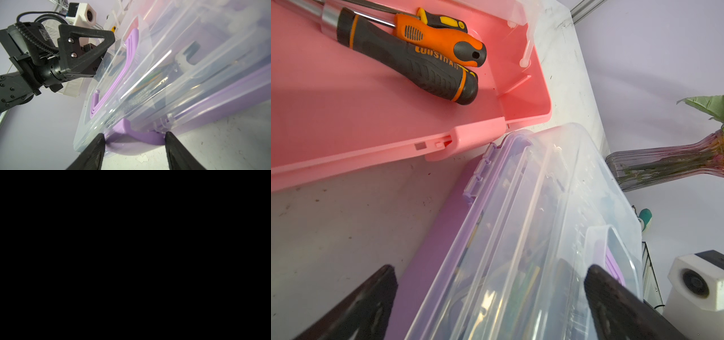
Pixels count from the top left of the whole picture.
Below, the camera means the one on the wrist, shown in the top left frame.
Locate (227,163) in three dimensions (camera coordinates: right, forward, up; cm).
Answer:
(10.1, 10.2, -7.9)

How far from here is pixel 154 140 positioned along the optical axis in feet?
0.29

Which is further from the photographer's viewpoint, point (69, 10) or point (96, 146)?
point (69, 10)

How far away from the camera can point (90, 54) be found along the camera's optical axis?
0.454 ft

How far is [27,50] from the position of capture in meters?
0.16

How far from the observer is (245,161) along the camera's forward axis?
0.09 m

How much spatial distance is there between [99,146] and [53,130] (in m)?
0.69

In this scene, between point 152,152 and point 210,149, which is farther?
point 152,152

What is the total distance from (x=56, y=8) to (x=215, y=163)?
89.2cm

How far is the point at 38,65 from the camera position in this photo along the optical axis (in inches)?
7.05

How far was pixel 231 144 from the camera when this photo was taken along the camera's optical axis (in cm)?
10.4

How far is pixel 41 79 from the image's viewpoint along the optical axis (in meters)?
0.19

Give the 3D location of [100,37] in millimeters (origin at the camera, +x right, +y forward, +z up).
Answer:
(-52, 146, 66)

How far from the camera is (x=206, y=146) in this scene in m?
0.12

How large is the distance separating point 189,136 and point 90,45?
0.21 m

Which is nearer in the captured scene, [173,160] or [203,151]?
[173,160]

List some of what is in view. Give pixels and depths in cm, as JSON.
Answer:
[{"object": "purple latch", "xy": [140, 136], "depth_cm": 8.2}, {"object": "purple handle", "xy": [131, 48], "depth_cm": 7.9}]
